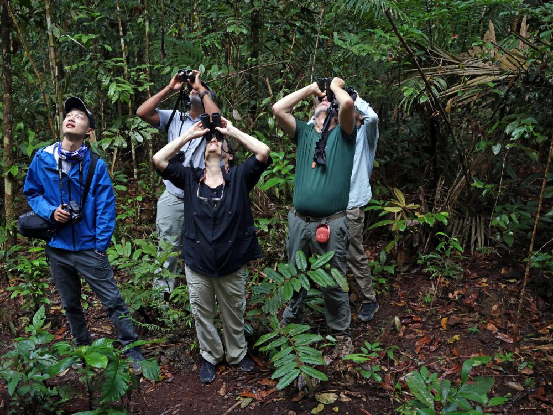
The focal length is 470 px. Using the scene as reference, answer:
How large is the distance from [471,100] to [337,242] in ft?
7.96

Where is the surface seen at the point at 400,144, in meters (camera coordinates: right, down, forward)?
(1.65, -0.84, 6.26)

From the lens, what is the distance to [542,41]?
4418mm

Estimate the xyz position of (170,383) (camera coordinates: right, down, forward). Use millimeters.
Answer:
(-852, 1416, 3775)

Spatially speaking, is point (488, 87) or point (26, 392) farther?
point (488, 87)

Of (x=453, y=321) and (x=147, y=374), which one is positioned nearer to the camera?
(x=147, y=374)

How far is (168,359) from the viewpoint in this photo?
4.03m

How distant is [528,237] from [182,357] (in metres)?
3.80

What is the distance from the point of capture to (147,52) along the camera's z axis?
612cm

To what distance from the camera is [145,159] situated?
765 cm

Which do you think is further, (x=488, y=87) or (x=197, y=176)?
(x=488, y=87)

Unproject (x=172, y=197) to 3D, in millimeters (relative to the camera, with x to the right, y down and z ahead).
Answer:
(-965, -95, 4371)

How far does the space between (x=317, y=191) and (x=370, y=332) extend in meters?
1.57

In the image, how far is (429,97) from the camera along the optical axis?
16.4 feet

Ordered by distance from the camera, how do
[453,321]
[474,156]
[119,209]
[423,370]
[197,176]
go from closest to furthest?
[423,370] < [197,176] < [453,321] < [474,156] < [119,209]

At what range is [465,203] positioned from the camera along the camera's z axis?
17.8ft

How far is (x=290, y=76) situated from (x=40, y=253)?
3741 millimetres

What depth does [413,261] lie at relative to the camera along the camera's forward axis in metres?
5.44

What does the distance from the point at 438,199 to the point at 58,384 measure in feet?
14.2

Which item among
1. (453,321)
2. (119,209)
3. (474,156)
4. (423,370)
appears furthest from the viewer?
(119,209)

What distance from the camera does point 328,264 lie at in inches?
145

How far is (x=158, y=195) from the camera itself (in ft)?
20.8

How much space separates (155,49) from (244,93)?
1833mm
